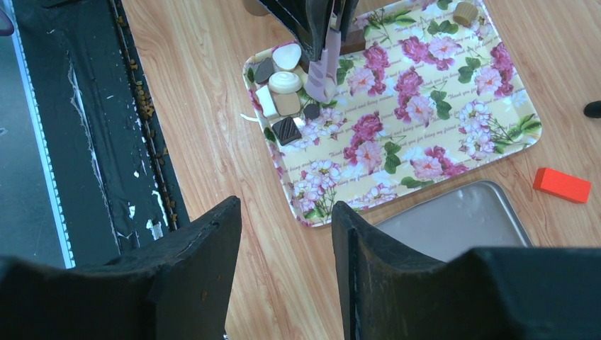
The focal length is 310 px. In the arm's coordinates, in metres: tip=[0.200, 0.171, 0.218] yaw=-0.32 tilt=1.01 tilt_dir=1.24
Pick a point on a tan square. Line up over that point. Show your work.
Tan square: pixel (288, 104)
Going straight down, the gripper lands at: (293, 208)
Offset right in the picture ≈ -0.006 m
Offset up in the picture ≈ 0.119 m
Picture right, in the arm's axes = (cos(yaw), sin(yaw)) = (cos(-0.32), sin(-0.32)) = (0.949, -0.315)
Picture up, in the arm's axes = (-sin(yaw), cos(yaw)) = (0.315, 0.949)
Move = offset right × picture right + offset up × picture up = -0.006 × (0.949, -0.315) + 0.119 × (0.315, 0.949) = (0.032, 0.115) m
New position = tip + move = (0.200, 0.171) + (0.032, 0.115) = (0.232, 0.286) m
Length of the move = √(0.032² + 0.115²) = 0.119 m
Lined up before the move (within 0.02 m)? 0.119 ≥ 0.02, so no
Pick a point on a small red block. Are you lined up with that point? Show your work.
Small red block: pixel (561, 185)
Going straight down, the gripper lands at: (293, 208)
Offset right in the picture ≈ 0.296 m
Offset up in the picture ≈ 0.022 m
Picture right, in the arm's axes = (cos(yaw), sin(yaw)) = (cos(-0.32), sin(-0.32)) = (0.949, -0.315)
Picture up, in the arm's axes = (-sin(yaw), cos(yaw)) = (0.315, 0.949)
Move = offset right × picture right + offset up × picture up = 0.296 × (0.949, -0.315) + 0.022 × (0.315, 0.949) = (0.288, -0.072) m
New position = tip + move = (0.200, 0.171) + (0.288, -0.072) = (0.488, 0.099) m
Length of the move = √(0.288² + (-0.072)²) = 0.297 m
Lined up (within 0.02 m)? 0.297 ≥ 0.02, so no
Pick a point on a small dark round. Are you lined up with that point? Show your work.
Small dark round: pixel (312, 110)
Going straight down, the gripper lands at: (293, 208)
Offset right in the picture ≈ 0.022 m
Offset up in the picture ≈ 0.112 m
Picture right, in the arm's axes = (cos(yaw), sin(yaw)) = (cos(-0.32), sin(-0.32)) = (0.949, -0.315)
Picture up, in the arm's axes = (-sin(yaw), cos(yaw)) = (0.315, 0.949)
Move = offset right × picture right + offset up × picture up = 0.022 × (0.949, -0.315) + 0.112 × (0.315, 0.949) = (0.056, 0.099) m
New position = tip + move = (0.200, 0.171) + (0.056, 0.099) = (0.256, 0.270) m
Length of the move = √(0.056² + 0.099²) = 0.114 m
Lined up (within 0.02 m)? 0.114 ≥ 0.02, so no
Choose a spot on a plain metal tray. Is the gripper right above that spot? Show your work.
Plain metal tray: pixel (454, 219)
Going straight down, the gripper lands at: (293, 208)
Offset right in the picture ≈ 0.181 m
Offset up in the picture ≈ -0.015 m
Picture right, in the arm's axes = (cos(yaw), sin(yaw)) = (cos(-0.32), sin(-0.32)) = (0.949, -0.315)
Picture up, in the arm's axes = (-sin(yaw), cos(yaw)) = (0.315, 0.949)
Move = offset right × picture right + offset up × picture up = 0.181 × (0.949, -0.315) + (-0.015) × (0.315, 0.949) = (0.167, -0.071) m
New position = tip + move = (0.200, 0.171) + (0.167, -0.071) = (0.367, 0.100) m
Length of the move = √(0.167² + (-0.071)²) = 0.181 m
Lined up (within 0.02 m)? 0.181 ≥ 0.02, so no
